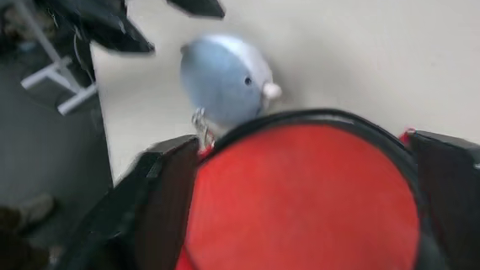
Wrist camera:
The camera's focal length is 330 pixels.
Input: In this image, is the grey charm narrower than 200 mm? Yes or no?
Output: yes
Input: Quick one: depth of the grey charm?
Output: about 247 mm
